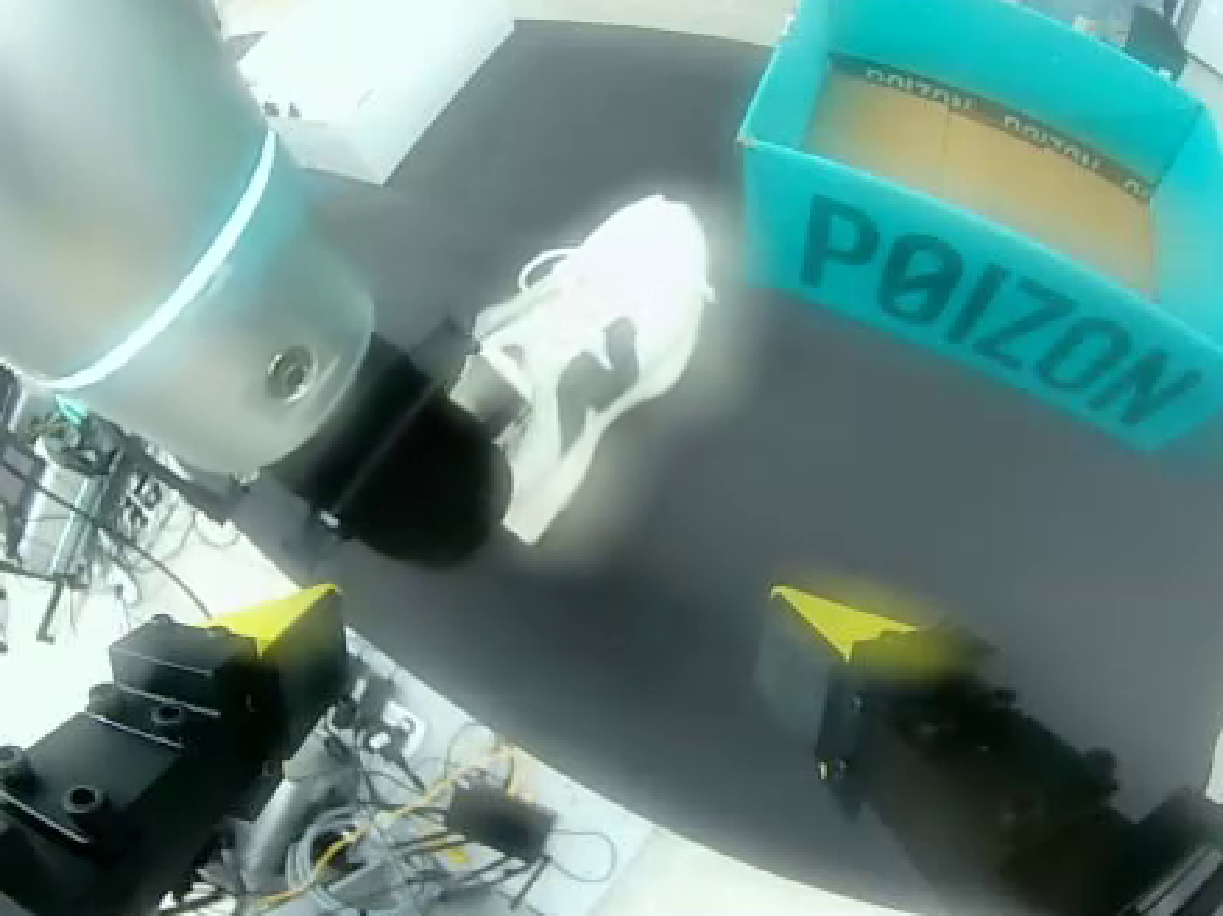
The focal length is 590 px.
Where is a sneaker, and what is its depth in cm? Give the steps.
Pixel: (596, 336)
Edge pixels: (515, 296), (639, 404)
Span in pixels = sqrt((639 - 515)**2 + (404 - 296)**2) = 164 px
Actual span ~ 11.4 cm
Distance = focal length * actual span / span in pixels = 590 * 11.4 / 164 = 41.0 cm
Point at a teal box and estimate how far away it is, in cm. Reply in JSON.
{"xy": [850, 238], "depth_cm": 34.1}
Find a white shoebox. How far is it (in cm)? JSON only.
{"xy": [361, 68], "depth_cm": 60.7}
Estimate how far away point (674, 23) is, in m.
1.777
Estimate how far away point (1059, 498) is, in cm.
32.0
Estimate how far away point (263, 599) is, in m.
1.334
